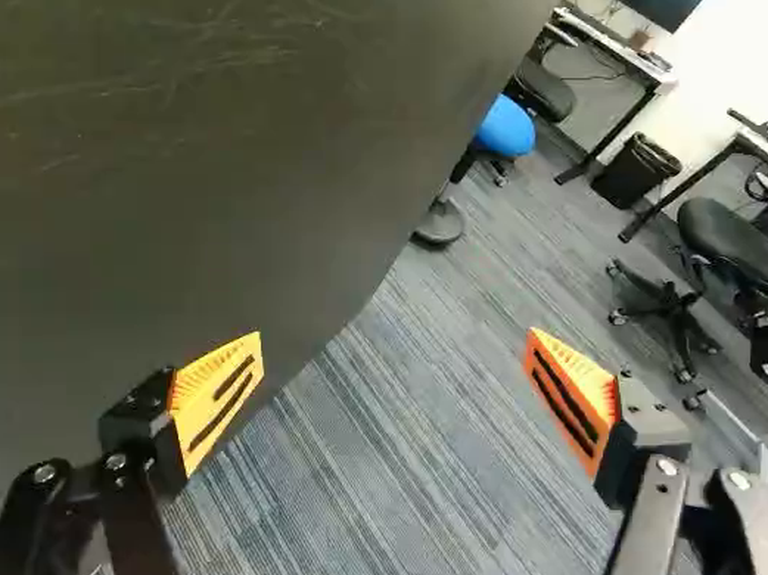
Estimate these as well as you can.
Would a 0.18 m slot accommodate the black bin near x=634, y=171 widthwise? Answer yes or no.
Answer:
No.
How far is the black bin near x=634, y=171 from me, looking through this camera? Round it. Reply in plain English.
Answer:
Relative to the camera, the black bin near x=634, y=171 sits at a depth of 92 in.
